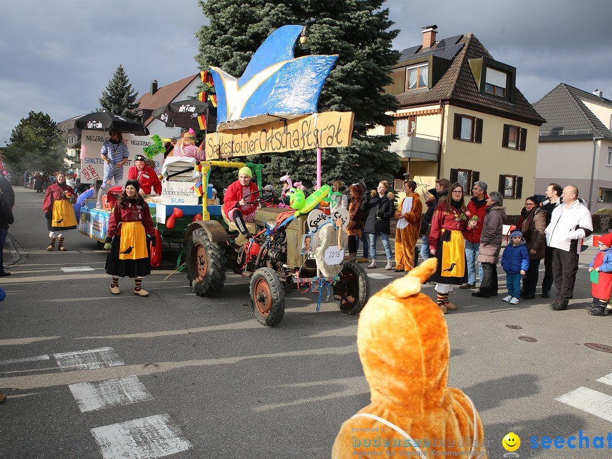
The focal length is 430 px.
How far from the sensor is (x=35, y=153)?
4943cm

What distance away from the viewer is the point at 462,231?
20.8ft

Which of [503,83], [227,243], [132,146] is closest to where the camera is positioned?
[227,243]

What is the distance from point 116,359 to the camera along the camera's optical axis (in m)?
4.21

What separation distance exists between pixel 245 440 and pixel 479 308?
4976 millimetres

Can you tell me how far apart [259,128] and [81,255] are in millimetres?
5729

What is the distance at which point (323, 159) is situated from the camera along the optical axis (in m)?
13.7

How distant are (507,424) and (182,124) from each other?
1179 cm

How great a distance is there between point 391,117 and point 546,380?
13.1 m

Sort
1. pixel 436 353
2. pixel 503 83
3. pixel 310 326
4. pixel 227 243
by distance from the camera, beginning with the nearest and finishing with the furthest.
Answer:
pixel 436 353, pixel 310 326, pixel 227 243, pixel 503 83

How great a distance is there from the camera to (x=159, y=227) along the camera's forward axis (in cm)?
829

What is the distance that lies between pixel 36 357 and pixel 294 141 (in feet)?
12.6

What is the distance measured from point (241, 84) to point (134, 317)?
4.00 m

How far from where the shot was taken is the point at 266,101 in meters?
6.16

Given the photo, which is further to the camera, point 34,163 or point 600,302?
point 34,163

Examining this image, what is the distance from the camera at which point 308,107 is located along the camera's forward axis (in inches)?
220

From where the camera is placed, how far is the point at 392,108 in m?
15.5

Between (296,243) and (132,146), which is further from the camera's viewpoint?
(132,146)

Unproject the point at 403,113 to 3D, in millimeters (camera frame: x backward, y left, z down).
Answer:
(-23704, -5352, -6331)

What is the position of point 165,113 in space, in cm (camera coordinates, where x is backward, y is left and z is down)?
(-1279, 415, -342)

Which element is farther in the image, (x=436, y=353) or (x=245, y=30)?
(x=245, y=30)

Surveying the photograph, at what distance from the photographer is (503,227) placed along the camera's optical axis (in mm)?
7504

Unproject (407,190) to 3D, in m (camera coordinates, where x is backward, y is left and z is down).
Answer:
(-9.00, -2.11, -0.80)
